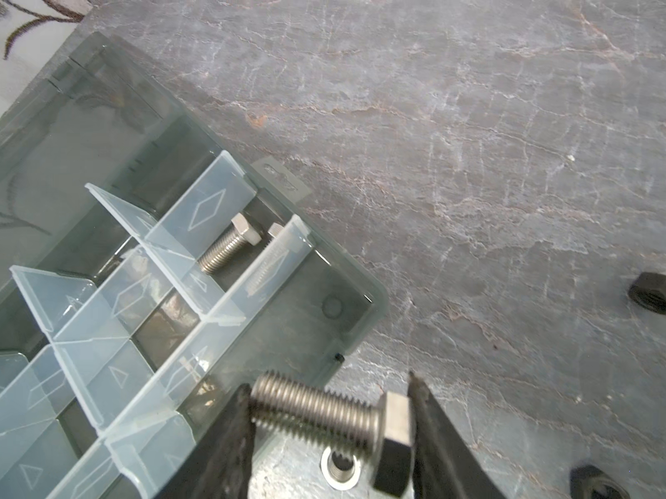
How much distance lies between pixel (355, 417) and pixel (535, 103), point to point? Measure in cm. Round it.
24 centimetres
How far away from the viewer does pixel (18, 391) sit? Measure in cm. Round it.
16 centimetres
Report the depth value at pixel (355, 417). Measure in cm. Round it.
9 centimetres
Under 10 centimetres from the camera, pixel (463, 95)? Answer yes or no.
No
